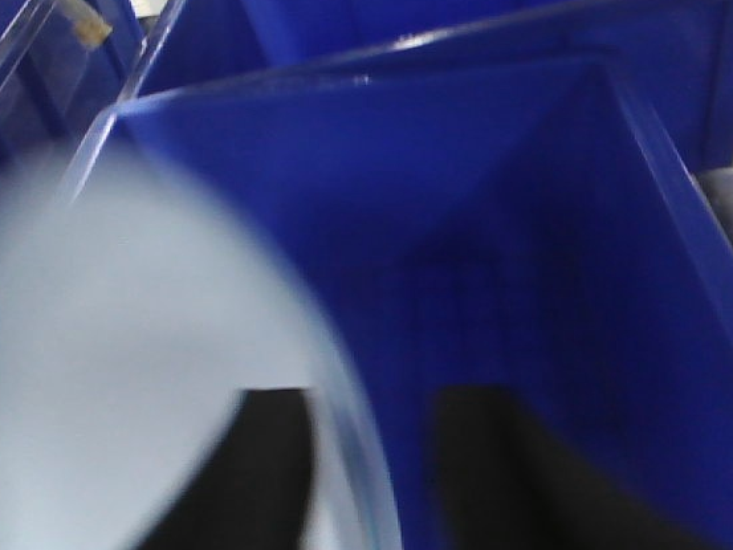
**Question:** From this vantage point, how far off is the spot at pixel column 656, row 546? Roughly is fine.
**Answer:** 7 cm

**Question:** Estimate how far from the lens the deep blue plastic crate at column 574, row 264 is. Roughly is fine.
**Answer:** 50 cm

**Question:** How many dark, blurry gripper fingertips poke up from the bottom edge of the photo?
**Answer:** Two

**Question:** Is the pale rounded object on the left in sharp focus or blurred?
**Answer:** It is blurred and out of focus.

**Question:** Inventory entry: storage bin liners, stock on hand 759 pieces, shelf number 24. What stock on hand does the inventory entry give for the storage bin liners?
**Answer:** The entry gives a stock on hand of 759 pieces.

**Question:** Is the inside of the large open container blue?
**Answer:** Yes, it is blue.

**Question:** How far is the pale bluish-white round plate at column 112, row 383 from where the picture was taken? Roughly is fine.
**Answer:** 20 cm

